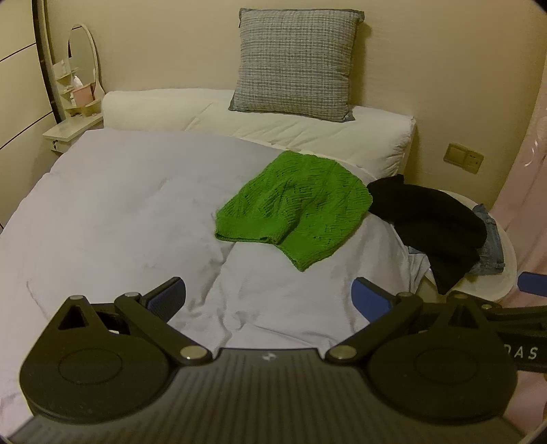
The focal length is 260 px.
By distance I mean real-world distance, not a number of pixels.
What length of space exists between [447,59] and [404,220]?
697 millimetres

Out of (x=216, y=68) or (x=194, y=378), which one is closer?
(x=194, y=378)

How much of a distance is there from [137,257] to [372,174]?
0.821m

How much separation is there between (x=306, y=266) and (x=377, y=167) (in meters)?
0.544

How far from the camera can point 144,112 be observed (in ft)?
3.589

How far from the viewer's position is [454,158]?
0.917 metres

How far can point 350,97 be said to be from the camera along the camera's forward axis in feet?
3.075

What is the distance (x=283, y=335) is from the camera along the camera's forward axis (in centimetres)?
46.7

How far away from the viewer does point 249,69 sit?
87.5cm

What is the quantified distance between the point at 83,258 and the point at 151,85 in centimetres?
101.9

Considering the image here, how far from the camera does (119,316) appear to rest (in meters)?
0.079

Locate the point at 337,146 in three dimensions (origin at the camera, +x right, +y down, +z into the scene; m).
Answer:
(0.249, -0.278, 0.906)

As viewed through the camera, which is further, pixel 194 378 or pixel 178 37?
pixel 178 37

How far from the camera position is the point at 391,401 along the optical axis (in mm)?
40

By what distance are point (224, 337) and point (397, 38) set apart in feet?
3.664

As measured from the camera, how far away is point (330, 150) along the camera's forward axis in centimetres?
91.8

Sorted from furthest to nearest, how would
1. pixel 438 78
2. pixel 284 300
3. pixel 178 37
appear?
pixel 178 37 → pixel 438 78 → pixel 284 300

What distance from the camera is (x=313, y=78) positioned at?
813 mm

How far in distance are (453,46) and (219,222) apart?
1.068 m

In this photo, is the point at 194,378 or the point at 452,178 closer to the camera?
the point at 194,378

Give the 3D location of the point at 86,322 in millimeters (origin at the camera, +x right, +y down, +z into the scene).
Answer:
(-63, 35, 66)

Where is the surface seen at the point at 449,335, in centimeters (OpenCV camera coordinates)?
(5.4, 3.5, 5.7)

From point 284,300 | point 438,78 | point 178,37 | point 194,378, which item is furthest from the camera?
point 178,37
